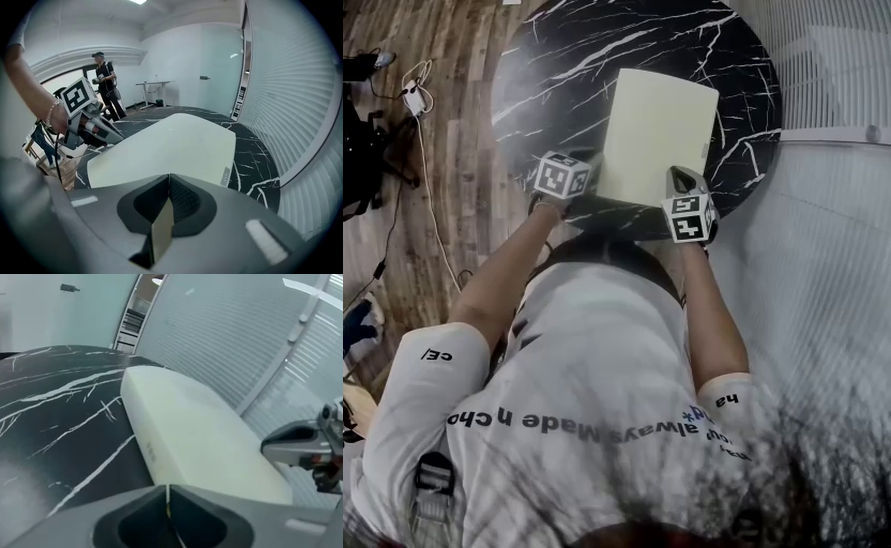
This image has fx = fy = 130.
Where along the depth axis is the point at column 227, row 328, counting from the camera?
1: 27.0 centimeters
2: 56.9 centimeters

2

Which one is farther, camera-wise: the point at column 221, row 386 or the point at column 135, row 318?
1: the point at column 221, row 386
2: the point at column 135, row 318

2

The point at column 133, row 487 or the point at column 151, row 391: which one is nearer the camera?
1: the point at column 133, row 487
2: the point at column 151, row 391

1

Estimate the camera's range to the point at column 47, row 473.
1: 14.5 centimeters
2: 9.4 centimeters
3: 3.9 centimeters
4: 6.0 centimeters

2

